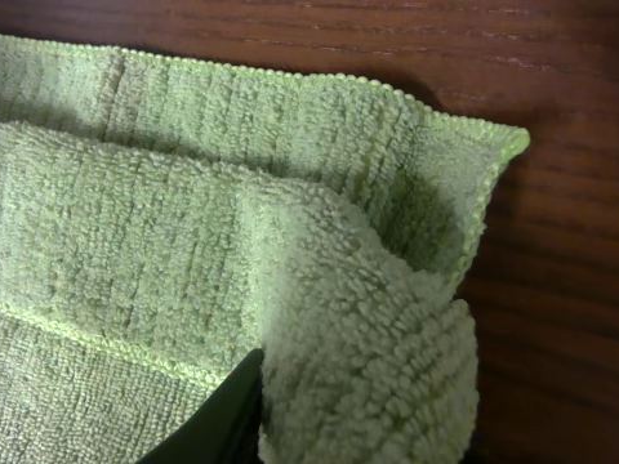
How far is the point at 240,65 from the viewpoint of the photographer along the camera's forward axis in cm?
11.4

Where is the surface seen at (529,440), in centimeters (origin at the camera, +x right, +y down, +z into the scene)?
(4.7, 4.4, 8.7)

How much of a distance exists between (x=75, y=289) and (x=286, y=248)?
0.065m

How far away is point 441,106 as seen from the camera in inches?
3.83

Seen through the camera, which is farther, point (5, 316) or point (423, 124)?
point (5, 316)

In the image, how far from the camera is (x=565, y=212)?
0.289ft

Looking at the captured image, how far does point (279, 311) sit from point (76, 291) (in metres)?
0.065

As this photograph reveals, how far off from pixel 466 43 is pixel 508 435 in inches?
3.50

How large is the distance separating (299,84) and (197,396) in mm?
82

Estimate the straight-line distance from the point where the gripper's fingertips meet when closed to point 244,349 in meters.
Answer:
0.019

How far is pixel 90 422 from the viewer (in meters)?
0.109

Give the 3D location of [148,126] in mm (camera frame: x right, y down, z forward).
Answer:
(-45, -30, 119)

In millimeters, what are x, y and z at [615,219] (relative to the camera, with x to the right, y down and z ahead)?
(64, -3, 85)

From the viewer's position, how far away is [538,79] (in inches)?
3.62

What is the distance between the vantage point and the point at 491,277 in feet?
0.303

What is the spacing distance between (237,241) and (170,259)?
1.9 cm

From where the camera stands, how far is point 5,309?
119mm

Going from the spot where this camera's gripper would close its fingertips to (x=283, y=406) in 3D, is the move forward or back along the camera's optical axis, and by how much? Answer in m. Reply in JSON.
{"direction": "back", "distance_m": 0.030}

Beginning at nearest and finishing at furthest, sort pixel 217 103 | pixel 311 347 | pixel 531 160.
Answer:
pixel 311 347
pixel 531 160
pixel 217 103

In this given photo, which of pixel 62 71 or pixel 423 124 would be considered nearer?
pixel 423 124

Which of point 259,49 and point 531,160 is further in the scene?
point 259,49

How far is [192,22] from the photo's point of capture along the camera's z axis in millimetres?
120

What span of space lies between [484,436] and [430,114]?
0.073 m

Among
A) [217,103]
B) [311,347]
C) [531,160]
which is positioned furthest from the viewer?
[217,103]

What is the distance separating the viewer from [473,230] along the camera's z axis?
8.9cm

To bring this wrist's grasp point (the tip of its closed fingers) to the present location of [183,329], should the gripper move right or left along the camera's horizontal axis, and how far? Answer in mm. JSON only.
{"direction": "left", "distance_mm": 33}

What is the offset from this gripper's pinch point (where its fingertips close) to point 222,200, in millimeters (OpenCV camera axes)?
(-23, -42, 7)
